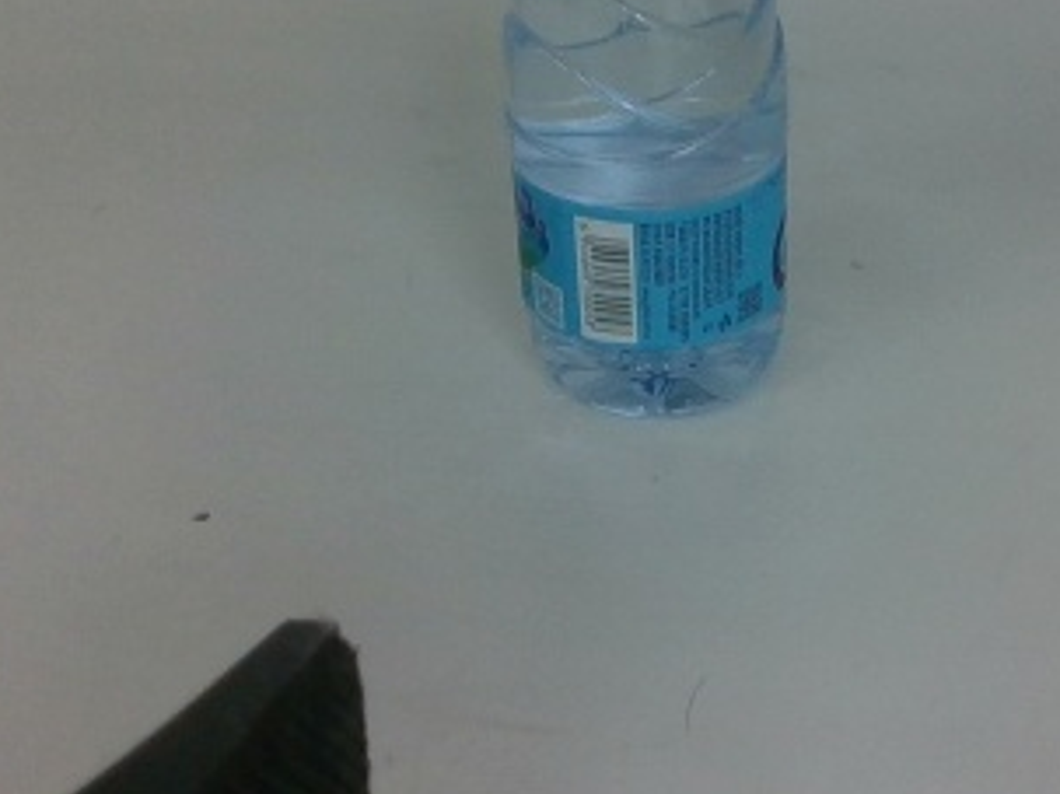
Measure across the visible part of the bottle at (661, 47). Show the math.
True size ~ 6.1 cm
Endpoints: (505, 47), (781, 47)
Apparent size = 781 - 505 = 276 px
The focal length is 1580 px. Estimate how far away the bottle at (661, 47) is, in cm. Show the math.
Distance from the camera = focal length * true size / apparent size = 1580 * 6.1 / 276 = 34.9 cm
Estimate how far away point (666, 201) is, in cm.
35.3
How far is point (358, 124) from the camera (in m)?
0.534
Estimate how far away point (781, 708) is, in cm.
32.0
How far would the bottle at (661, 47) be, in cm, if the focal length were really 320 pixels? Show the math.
Distance from the camera = focal length * true size / apparent size = 320 * 6.1 / 276 = 7.1 cm
